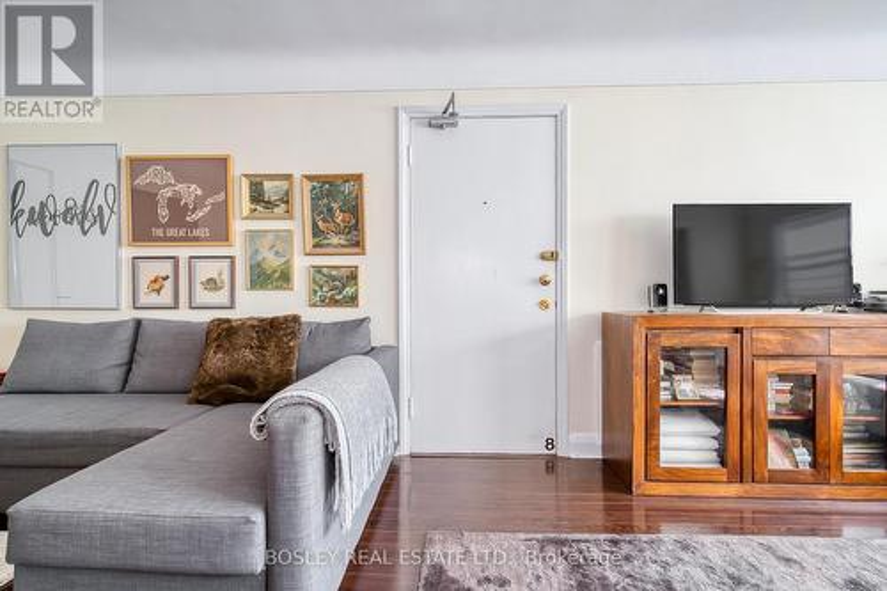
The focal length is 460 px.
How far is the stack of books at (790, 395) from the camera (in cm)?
220.7
